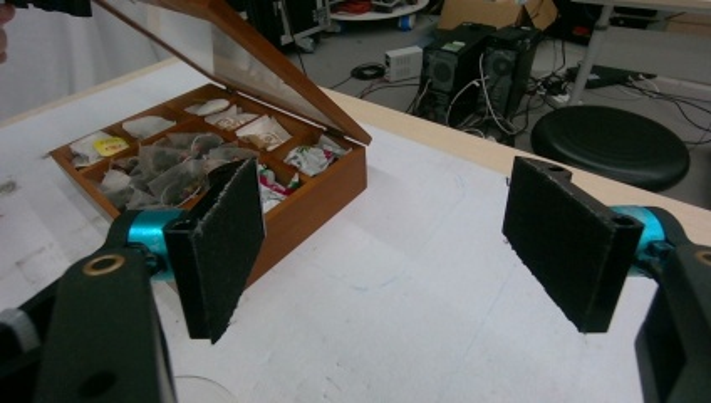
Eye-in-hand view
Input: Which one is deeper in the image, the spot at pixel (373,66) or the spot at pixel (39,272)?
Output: Comparing how far the spot at pixel (39,272) and the spot at pixel (373,66) are from the camera, the farther is the spot at pixel (373,66).
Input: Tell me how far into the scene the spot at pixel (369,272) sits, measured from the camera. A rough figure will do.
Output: Seen from the camera, the spot at pixel (369,272) lies at a depth of 12 inches.
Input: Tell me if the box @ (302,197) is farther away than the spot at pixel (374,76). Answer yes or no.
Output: no
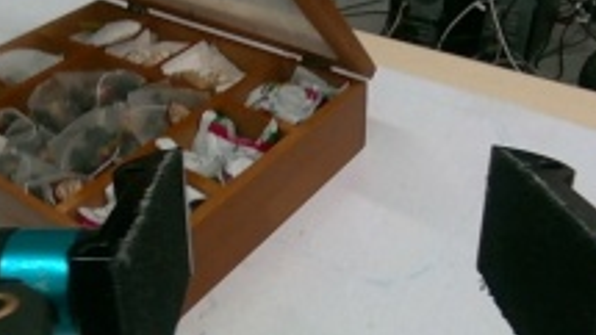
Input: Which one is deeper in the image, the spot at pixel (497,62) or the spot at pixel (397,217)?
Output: Comparing how far the spot at pixel (397,217) and the spot at pixel (497,62) are from the camera, the farther is the spot at pixel (497,62).
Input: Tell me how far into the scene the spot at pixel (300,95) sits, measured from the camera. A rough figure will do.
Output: Seen from the camera, the spot at pixel (300,95) lies at a depth of 15 inches.
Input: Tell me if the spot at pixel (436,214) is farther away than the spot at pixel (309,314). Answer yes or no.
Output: yes
